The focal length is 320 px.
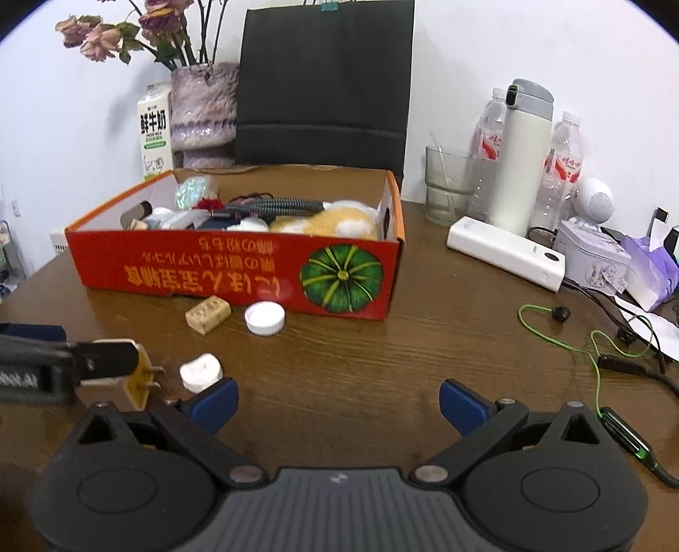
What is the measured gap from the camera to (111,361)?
0.442 ft

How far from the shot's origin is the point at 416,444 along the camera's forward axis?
16.4cm

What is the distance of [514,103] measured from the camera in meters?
0.28

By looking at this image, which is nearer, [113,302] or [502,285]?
[113,302]

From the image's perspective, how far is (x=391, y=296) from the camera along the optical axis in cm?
23.3

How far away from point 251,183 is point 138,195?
0.16 m

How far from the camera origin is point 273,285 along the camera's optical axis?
23.5 centimetres

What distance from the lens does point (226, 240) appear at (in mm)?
213

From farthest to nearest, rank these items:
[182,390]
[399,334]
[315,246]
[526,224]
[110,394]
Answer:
[526,224] > [399,334] > [315,246] > [182,390] > [110,394]

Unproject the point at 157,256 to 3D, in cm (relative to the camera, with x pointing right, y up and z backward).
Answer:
(-15.2, 4.1, -22.8)

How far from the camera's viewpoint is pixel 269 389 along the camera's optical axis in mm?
190

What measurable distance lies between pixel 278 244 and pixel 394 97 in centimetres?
28.2

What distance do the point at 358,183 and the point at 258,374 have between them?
0.30 m

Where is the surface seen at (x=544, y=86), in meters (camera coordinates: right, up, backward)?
(0.338, 0.365, -0.347)

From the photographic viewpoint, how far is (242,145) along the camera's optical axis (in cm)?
42.0

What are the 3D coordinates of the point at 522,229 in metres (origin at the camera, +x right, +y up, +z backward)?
(0.246, 0.104, -0.370)

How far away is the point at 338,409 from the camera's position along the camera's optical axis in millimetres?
182

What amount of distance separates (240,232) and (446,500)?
0.20 meters

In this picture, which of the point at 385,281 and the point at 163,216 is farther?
the point at 163,216

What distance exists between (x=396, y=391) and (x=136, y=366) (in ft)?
0.52

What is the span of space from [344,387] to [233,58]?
0.59m

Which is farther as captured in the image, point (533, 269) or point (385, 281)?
point (533, 269)

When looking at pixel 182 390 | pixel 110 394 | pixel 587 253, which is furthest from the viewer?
pixel 587 253
